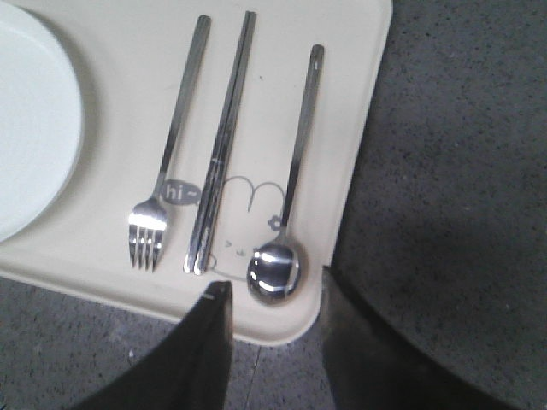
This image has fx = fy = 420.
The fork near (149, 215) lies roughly 19.6 cm from the fingertips.
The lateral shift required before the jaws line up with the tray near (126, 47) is 11.0 cm left.
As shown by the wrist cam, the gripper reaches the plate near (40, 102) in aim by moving up.
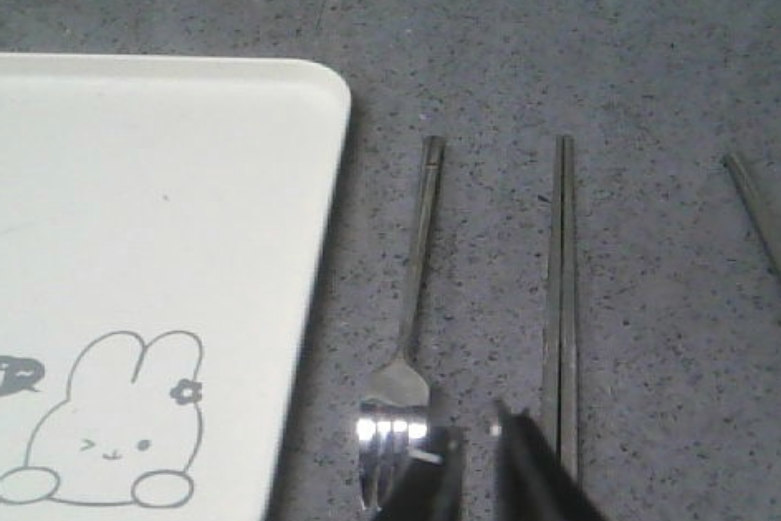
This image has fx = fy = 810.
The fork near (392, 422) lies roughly 17.8 cm from the fingertips.
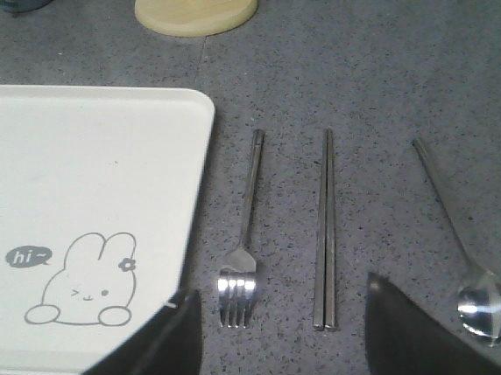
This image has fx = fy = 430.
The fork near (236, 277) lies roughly 17.4 cm from the fingertips.
